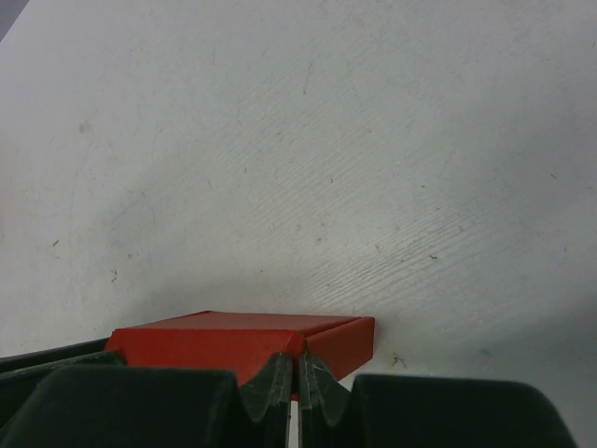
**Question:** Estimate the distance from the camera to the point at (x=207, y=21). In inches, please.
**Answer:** 12.2

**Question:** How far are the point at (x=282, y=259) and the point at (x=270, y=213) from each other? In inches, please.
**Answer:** 1.3

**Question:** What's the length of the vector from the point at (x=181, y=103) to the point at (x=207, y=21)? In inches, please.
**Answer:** 2.8

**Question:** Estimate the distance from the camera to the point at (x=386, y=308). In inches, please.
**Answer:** 8.2

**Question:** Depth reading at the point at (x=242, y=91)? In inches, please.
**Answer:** 11.0

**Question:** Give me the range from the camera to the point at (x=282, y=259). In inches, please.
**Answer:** 9.7

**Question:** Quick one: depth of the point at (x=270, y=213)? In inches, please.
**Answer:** 10.0

